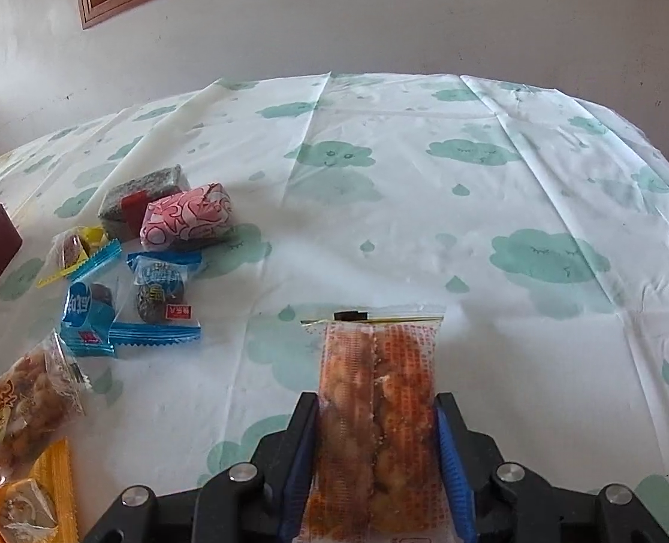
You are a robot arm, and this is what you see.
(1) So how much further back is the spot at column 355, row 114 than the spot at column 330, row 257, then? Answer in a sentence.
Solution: Behind the spot at column 330, row 257, at a greater camera distance, sits the spot at column 355, row 114, by 0.14 m.
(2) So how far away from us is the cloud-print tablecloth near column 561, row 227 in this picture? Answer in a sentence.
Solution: The cloud-print tablecloth near column 561, row 227 has a depth from the camera of 0.19 m.
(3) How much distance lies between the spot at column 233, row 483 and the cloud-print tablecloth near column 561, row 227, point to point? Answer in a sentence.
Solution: The distance separating the spot at column 233, row 483 and the cloud-print tablecloth near column 561, row 227 is roughly 0.21 m.
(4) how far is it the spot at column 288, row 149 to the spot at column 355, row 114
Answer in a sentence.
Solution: The vector from the spot at column 288, row 149 to the spot at column 355, row 114 has a length of 0.09 m.
